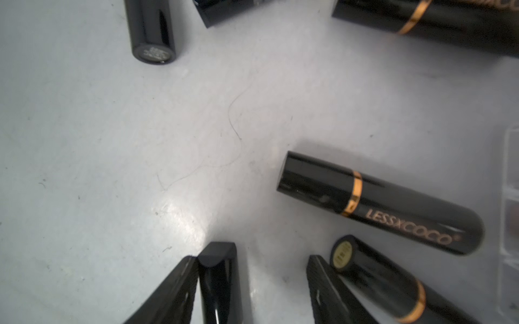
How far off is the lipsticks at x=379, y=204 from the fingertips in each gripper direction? 5.0 centimeters to the right, 4.1 centimeters up and 0.4 centimeters back
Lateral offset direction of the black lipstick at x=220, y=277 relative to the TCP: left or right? Left
